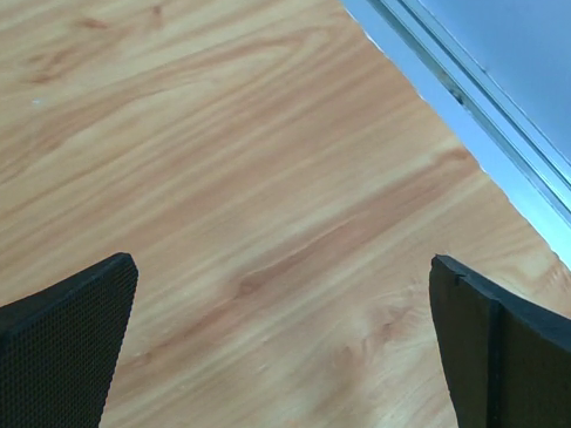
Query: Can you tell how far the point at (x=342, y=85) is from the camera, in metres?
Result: 0.292 metres
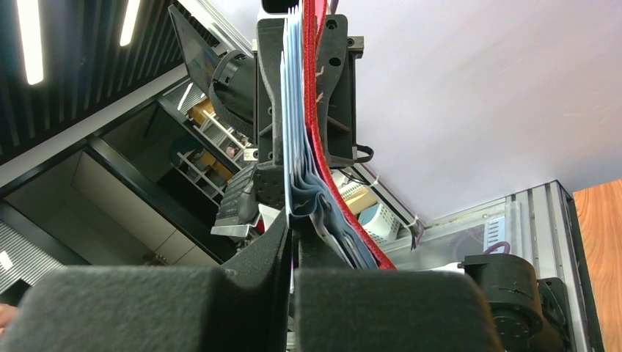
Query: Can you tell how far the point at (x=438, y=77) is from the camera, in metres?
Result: 0.540 metres
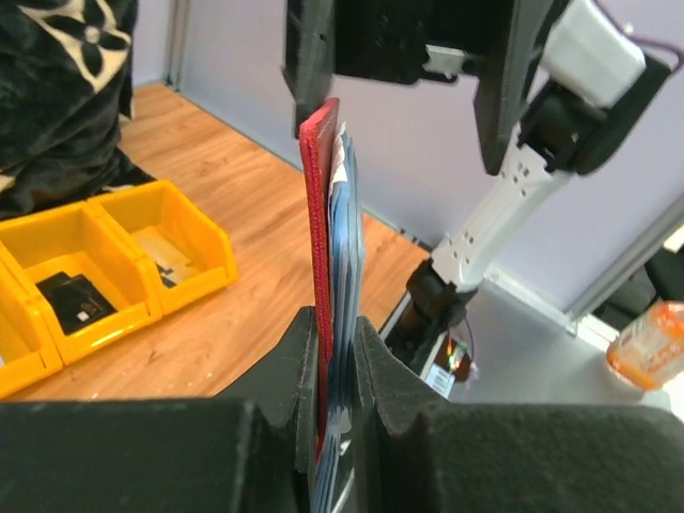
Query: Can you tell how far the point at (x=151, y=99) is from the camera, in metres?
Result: 0.952 metres
